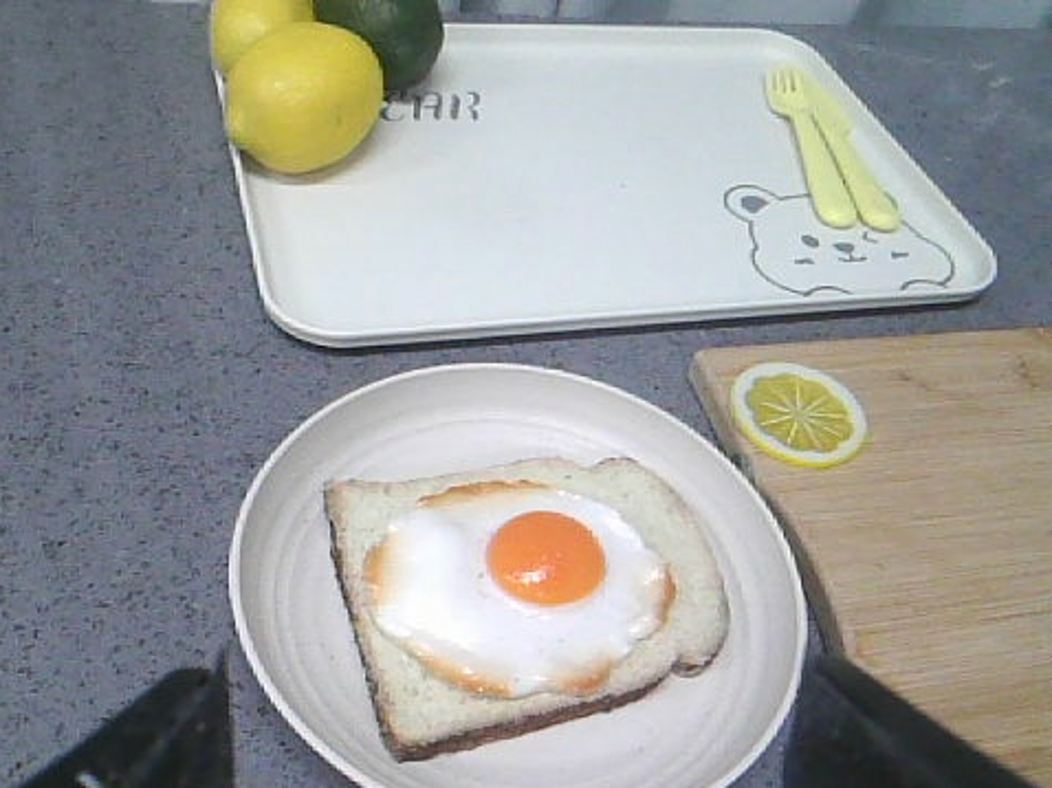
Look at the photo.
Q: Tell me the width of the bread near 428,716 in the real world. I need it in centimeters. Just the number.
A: 13.4
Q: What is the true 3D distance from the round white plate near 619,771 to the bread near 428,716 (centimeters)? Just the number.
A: 6.6
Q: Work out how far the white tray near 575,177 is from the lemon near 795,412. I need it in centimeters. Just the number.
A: 20.4
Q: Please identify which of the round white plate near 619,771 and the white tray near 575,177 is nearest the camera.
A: round white plate
